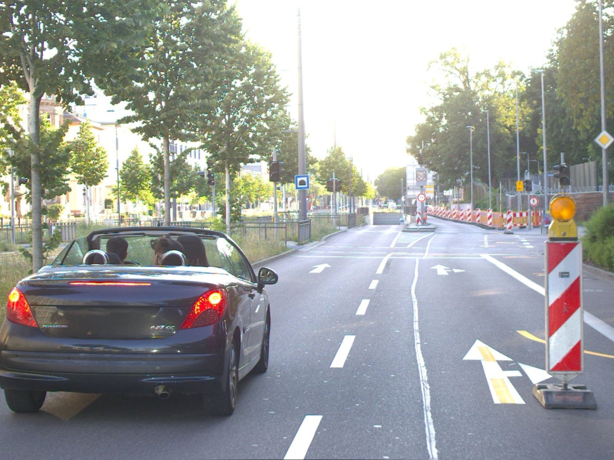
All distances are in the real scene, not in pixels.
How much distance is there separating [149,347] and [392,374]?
377 cm

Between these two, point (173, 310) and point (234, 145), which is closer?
point (173, 310)

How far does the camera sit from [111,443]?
8501mm

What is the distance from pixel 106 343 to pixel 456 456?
2456mm

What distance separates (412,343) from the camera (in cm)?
1486

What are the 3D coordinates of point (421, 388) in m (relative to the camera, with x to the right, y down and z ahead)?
(0.98, 1.34, 11.23)

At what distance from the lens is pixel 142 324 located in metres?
8.70

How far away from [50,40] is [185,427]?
31.8 feet

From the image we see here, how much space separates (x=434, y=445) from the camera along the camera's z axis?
8559mm

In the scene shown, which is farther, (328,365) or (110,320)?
(328,365)

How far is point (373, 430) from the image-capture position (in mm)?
9114

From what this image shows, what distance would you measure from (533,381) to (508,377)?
390mm

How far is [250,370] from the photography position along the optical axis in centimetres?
1013

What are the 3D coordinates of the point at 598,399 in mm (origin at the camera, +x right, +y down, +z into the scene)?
(2206, 1275, 9976)

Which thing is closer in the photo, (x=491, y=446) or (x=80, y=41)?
(x=491, y=446)

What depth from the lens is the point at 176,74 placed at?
28.9 meters

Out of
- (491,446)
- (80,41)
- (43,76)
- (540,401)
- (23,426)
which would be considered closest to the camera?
(491,446)

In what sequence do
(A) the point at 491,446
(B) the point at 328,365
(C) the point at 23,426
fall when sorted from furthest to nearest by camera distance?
(B) the point at 328,365
(C) the point at 23,426
(A) the point at 491,446

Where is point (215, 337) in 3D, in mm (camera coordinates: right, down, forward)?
(-615, 721, 8866)

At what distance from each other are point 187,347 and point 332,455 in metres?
1.31

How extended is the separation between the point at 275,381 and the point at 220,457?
11.8 feet

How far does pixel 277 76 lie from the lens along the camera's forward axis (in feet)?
124

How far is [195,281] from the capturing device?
29.6 ft
